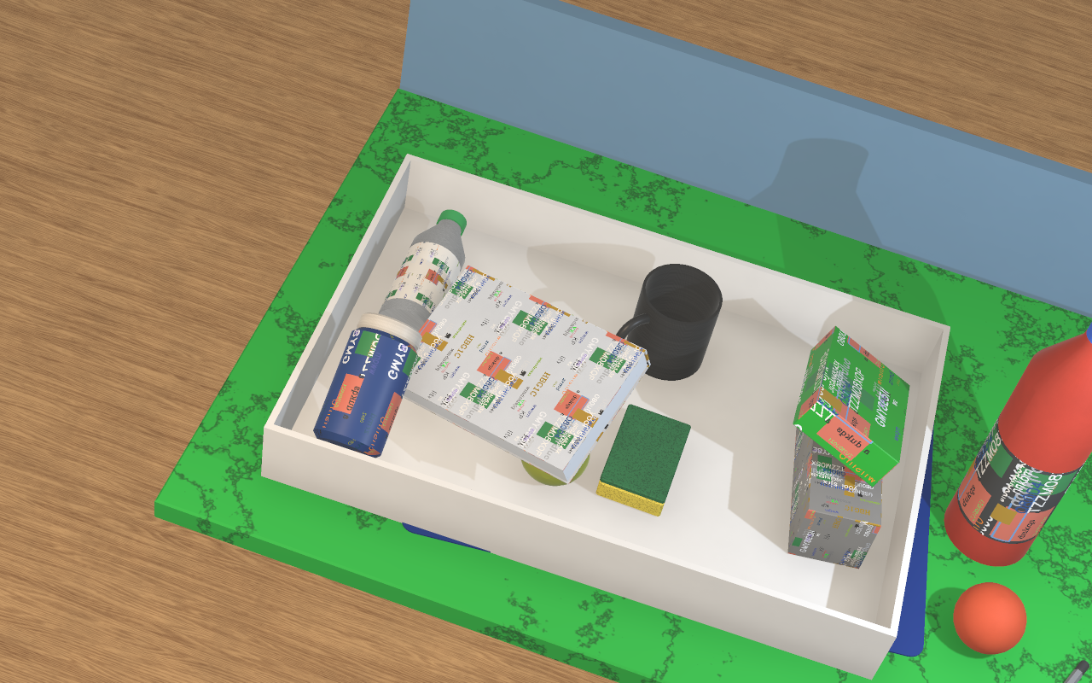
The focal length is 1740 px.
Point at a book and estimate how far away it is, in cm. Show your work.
Position in the image: (522, 373)
Opposite edges: (485, 440), (555, 307)
Size in pixels = √((555 − 485)² + (440 − 307)²) = 150 px
Actual size ≈ 14.9 cm
Depth = focal length × actual size ÷ size in pixels = 1740 × 14.9 ÷ 150 = 172.8 cm
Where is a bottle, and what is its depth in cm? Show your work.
Position in the image: (427, 271)
Opposite edges: (405, 256), (455, 280)
Size in pixels = √((455 − 405)² + (280 − 256)²) = 55 px
Actual size ≈ 5.7 cm
Depth = focal length × actual size ÷ size in pixels = 1740 × 5.7 ÷ 55 = 180.3 cm
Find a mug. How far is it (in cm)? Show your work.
Position in the image: (668, 335)
Opposite edges: (646, 373), (699, 269)
Size in pixels = √((699 − 646)² + (373 − 269)²) = 117 px
Actual size ≈ 12.0 cm
Depth = focal length × actual size ÷ size in pixels = 1740 × 12.0 ÷ 117 = 178.5 cm
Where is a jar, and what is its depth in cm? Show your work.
Position in the image: (368, 384)
Opposite edges: (345, 448), (394, 318)
Size in pixels = √((394 − 345)² + (448 − 318)²) = 139 px
Actual size ≈ 12.9 cm
Depth = focal length × actual size ÷ size in pixels = 1740 × 12.9 ÷ 139 = 161.5 cm
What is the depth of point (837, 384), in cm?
165.1
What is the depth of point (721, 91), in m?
1.955
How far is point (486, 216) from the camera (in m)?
1.881
